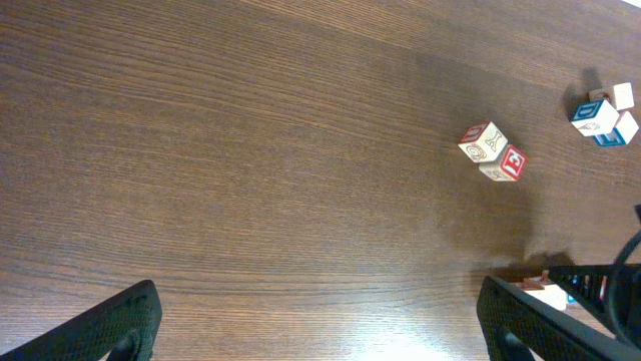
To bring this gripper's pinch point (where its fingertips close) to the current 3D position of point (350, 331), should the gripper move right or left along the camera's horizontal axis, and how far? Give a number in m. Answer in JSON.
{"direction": "right", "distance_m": 0.029}

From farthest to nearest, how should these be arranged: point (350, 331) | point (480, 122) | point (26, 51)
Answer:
point (480, 122), point (350, 331), point (26, 51)

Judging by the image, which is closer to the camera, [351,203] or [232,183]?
[232,183]

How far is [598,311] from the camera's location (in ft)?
1.029

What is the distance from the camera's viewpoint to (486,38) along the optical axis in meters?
0.375

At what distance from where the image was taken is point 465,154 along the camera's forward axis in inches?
14.39

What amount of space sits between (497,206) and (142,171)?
1.223 feet

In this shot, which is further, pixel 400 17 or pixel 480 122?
pixel 480 122

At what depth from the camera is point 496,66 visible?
1.244ft

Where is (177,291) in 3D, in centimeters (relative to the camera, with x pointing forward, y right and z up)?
(27.9, -12.4, -9.5)

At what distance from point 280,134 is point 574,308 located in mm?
430

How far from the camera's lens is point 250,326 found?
0.296 meters

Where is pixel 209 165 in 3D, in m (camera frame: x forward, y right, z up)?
(0.287, -0.099, 0.013)

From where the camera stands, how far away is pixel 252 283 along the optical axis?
29.7cm

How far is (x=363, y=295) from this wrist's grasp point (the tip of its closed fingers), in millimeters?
251

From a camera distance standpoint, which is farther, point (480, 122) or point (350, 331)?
point (480, 122)

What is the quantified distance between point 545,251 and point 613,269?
0.092 m

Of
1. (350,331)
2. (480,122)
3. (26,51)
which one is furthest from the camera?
(480,122)

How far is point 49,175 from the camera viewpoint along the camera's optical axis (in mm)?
253

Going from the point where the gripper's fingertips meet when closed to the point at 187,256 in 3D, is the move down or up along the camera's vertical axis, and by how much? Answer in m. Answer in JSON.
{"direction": "down", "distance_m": 0.031}

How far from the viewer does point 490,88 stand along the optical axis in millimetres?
376

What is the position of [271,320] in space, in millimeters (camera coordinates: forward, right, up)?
(302, -47, -129)

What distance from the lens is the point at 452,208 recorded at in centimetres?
36.0

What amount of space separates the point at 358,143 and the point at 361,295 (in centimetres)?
15.3

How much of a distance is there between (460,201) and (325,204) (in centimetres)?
15.9

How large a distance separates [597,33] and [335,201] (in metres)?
0.426

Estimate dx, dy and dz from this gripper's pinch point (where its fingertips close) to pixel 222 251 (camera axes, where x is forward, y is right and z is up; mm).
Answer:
(195, -88, -29)
